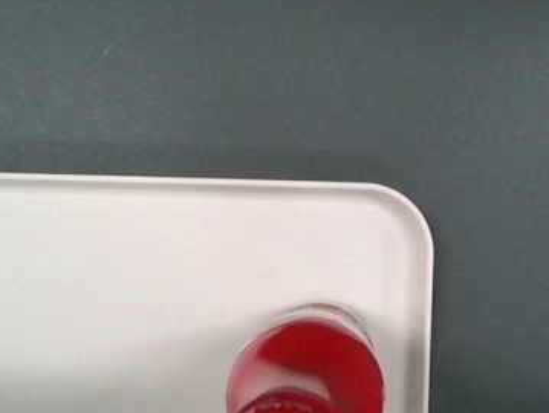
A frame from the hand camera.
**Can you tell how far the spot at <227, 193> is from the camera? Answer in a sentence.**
Its depth is about 31.1cm.

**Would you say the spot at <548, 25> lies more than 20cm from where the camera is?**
Yes

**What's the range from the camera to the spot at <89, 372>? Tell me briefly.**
Close to 31.0cm.

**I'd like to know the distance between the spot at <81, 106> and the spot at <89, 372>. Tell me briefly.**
Estimated: 13.9cm.

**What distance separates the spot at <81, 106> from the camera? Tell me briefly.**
32.2cm.

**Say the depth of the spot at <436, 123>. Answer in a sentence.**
The camera is 30.8cm from the spot at <436, 123>.

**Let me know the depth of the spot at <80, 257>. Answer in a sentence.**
The camera is 31.5cm from the spot at <80, 257>.

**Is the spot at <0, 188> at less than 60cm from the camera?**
Yes

